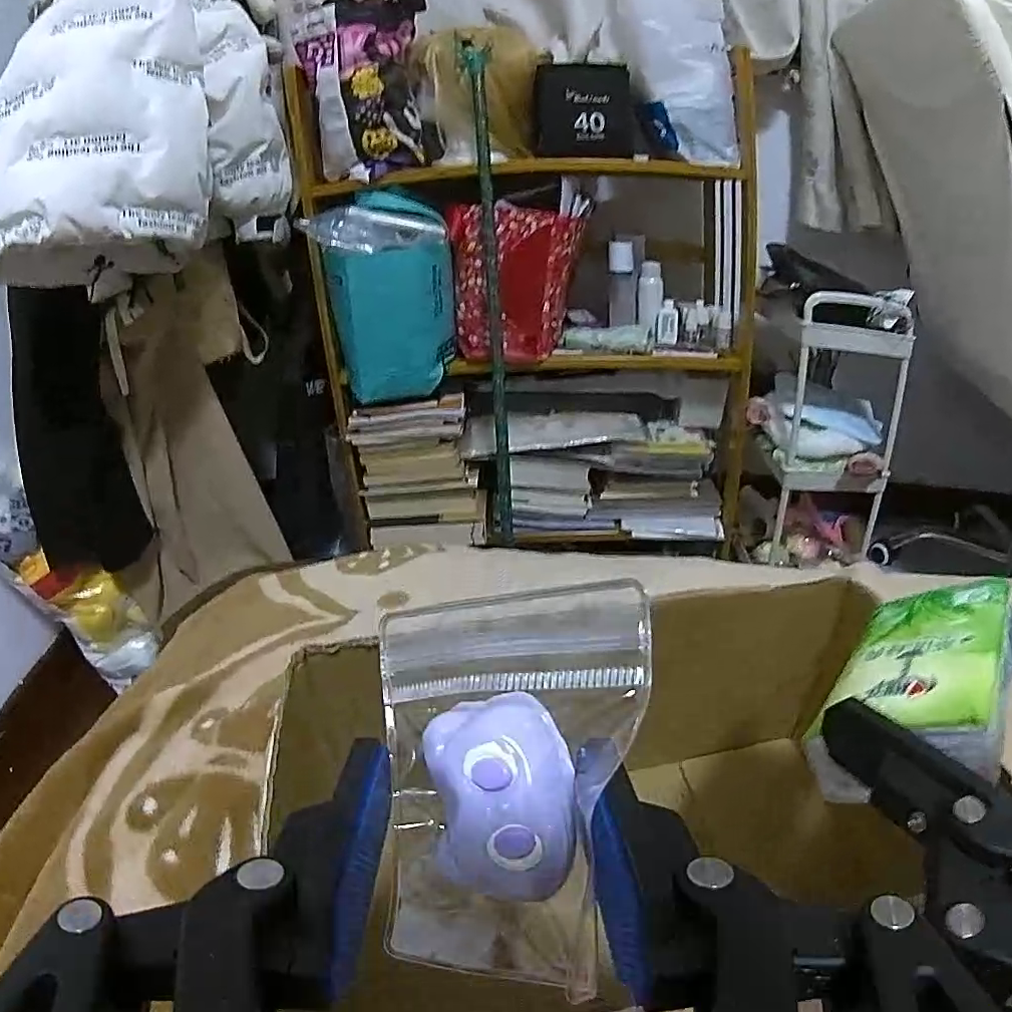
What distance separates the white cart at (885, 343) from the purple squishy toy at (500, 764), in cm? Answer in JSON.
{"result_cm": 92.2}

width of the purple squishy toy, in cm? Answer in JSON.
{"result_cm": 2.3}

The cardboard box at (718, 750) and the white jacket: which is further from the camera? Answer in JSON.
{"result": "white jacket"}

